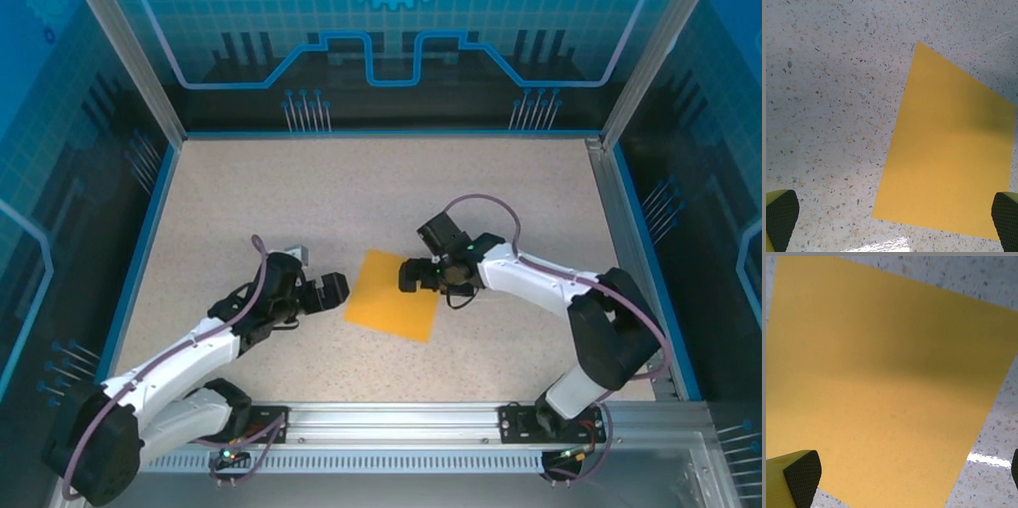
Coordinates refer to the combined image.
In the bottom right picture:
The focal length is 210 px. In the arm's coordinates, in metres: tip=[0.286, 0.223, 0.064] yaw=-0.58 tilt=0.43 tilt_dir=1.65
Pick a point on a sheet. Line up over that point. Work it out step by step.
Sheet: at (881, 387)
Going straight down, the gripper lands at: (936, 423)
Gap right in the picture ≈ -0.042 m
Gap up in the picture ≈ 0.025 m
Picture right, in the arm's axes = (cos(yaw), sin(yaw)) = (cos(-0.58), sin(-0.58)) = (0.836, -0.548)
Picture up, in the arm's axes = (-sin(yaw), cos(yaw)) = (0.548, 0.836)
Move = gap right × picture right + gap up × picture up = -0.042 × (0.836, -0.548) + 0.025 × (0.548, 0.836) = (-0.021, 0.044) m
Target = tip + move = (0.286, 0.223) + (-0.021, 0.044) = (0.265, 0.267) m
Distance to move = √((-0.021)² + 0.044²) = 0.049 m
Lined up before moving (within 0.02 m)? 0.049 ≥ 0.02, so no
